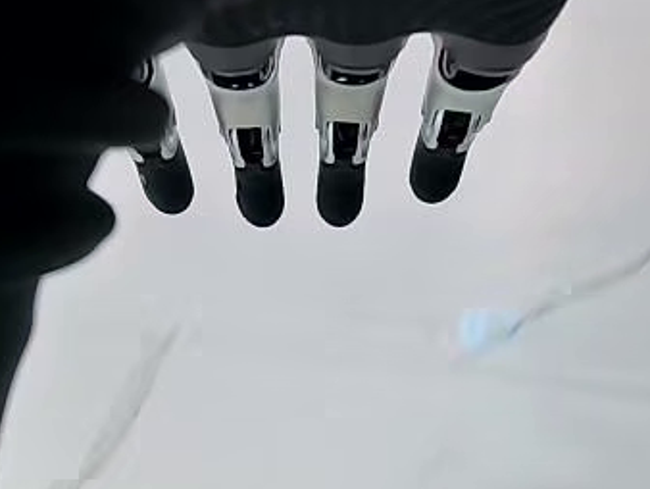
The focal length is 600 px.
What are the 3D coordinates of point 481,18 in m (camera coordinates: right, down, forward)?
(0.018, -0.025, 0.072)

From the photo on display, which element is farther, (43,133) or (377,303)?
(377,303)

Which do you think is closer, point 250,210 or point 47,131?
point 47,131

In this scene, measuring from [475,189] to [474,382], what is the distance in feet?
0.656

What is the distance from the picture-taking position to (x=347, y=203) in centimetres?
19.5

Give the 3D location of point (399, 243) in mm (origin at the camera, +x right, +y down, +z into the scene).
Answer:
(79, 0, 665)

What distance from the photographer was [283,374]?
710mm

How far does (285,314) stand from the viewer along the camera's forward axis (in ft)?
2.331

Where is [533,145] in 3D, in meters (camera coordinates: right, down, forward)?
(0.203, -0.095, 0.615)

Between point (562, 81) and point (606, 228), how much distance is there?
5.70 inches

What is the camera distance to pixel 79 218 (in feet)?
0.174

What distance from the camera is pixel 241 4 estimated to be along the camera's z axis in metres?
0.068

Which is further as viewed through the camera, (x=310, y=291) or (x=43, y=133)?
(x=310, y=291)

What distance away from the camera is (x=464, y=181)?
2.101ft

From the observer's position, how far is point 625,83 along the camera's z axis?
1.913 ft

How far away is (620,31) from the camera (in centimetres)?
58.5

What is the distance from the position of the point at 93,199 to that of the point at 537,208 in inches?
23.82

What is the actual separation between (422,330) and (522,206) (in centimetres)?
16.2

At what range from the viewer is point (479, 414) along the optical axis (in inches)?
24.93

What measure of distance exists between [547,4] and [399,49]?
2.7 cm

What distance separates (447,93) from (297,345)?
1.952 ft

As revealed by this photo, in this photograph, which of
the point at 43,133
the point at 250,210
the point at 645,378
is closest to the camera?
the point at 43,133

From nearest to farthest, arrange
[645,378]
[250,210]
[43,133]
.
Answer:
[43,133], [250,210], [645,378]
